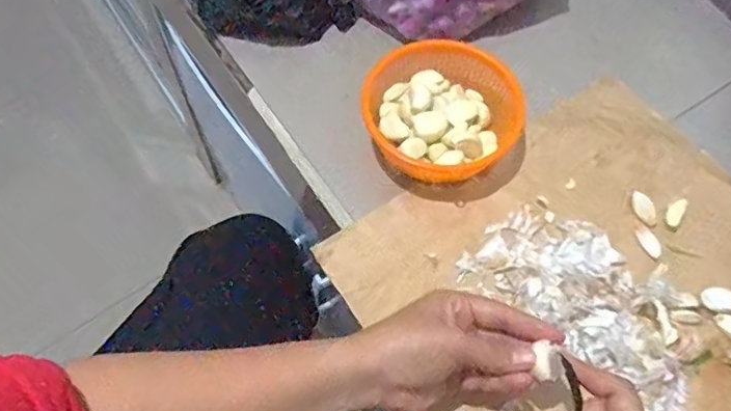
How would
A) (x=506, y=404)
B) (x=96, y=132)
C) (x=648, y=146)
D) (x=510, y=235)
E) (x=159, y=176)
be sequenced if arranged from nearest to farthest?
(x=506, y=404), (x=510, y=235), (x=648, y=146), (x=96, y=132), (x=159, y=176)

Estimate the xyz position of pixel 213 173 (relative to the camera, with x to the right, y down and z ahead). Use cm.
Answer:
(-32.0, -6.7, 124.5)

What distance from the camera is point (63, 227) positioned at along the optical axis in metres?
1.185

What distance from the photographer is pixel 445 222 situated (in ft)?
1.694

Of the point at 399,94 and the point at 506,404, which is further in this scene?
the point at 399,94

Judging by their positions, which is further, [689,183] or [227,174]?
[227,174]

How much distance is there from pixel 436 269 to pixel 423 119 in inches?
5.16

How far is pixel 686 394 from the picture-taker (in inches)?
17.70

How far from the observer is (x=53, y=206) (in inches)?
45.39

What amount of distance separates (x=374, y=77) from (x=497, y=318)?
0.240 metres

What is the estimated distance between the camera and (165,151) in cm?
122.7

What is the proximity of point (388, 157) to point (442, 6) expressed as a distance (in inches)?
6.54

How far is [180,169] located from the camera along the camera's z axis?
1268 mm

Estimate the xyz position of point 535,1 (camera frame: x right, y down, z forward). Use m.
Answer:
(0.173, -0.208, 0.613)

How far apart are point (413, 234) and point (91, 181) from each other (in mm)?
891

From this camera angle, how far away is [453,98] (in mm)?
545

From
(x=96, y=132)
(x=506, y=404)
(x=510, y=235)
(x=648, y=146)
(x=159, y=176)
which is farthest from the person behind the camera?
(x=159, y=176)

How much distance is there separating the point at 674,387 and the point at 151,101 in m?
1.007

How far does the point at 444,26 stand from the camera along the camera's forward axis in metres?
0.585

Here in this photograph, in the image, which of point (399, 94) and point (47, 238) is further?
point (47, 238)

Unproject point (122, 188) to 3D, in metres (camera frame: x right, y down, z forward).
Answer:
(-0.505, -0.035, 1.222)

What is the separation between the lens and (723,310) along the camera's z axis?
0.474 metres

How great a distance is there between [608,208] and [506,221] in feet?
0.309
